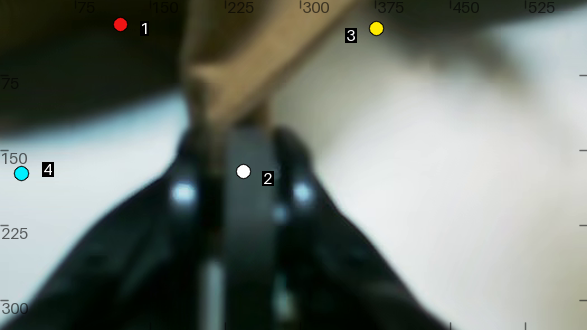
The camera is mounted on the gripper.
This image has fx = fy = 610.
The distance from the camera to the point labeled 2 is 10.2 cm.
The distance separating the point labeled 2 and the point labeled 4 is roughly 5.8 cm.
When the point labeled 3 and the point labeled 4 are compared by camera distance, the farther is the point labeled 3.
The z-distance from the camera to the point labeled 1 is 14.3 cm.
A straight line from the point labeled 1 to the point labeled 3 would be 6.4 cm long.
